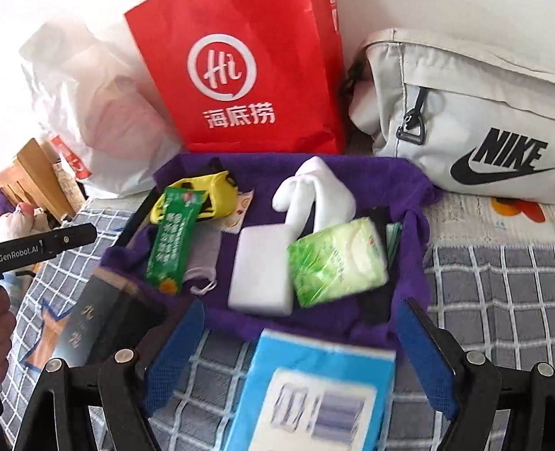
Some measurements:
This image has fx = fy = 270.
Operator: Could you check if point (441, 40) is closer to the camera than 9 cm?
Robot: No
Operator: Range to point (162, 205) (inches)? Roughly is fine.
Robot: 13 in
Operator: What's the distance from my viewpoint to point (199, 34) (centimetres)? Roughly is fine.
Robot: 24 cm
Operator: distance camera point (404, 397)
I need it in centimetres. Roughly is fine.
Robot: 16 cm
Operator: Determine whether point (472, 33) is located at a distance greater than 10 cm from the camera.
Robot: Yes
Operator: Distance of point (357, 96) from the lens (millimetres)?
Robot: 292 mm
